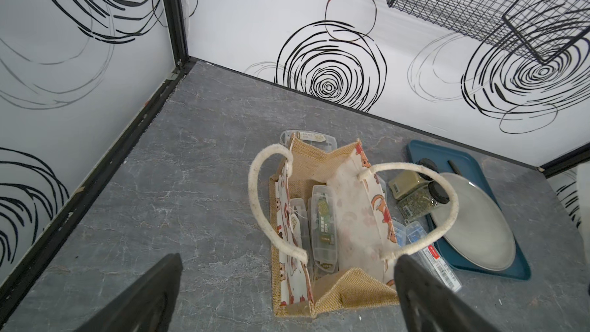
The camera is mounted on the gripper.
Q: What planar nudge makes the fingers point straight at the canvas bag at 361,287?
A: Right 3.5 inches / down 7.4 inches.
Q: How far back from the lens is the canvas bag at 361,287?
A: 10.6 inches.
